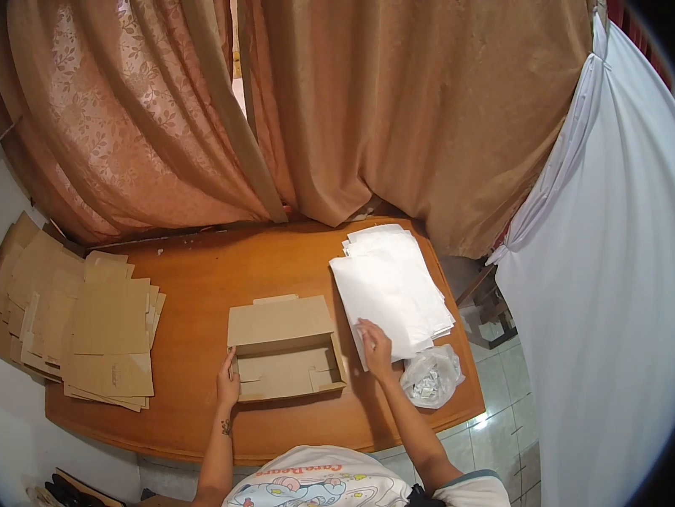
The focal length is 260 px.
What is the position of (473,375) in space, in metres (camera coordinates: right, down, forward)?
(0.434, 0.375, 0.667)

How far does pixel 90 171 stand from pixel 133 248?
0.426m

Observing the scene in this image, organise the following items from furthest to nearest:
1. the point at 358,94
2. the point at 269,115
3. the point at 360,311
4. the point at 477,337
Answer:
the point at 477,337 → the point at 360,311 → the point at 269,115 → the point at 358,94

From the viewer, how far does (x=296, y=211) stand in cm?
97.1

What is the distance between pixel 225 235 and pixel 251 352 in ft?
1.516

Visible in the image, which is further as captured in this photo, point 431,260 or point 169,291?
point 431,260

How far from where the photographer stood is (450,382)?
1.941 ft

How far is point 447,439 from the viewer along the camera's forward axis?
1.119m

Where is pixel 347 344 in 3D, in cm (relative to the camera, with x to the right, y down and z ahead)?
(3.0, 25.3, 69.6)

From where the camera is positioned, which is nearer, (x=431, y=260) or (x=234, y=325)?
(x=234, y=325)

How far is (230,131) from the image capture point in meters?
0.514

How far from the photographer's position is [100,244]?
77.0 centimetres

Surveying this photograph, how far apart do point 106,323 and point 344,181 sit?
3.005 ft

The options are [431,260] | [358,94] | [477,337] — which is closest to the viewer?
[358,94]

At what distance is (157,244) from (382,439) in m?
1.004

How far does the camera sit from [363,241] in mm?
890

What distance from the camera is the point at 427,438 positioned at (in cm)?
37.0

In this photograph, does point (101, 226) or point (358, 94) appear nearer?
point (358, 94)

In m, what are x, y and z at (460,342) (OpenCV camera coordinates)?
(0.403, 0.282, 0.742)

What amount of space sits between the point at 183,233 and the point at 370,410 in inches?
35.99

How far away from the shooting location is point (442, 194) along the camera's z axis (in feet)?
2.655

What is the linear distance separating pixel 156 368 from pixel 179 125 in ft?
2.238

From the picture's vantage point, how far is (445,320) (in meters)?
0.744
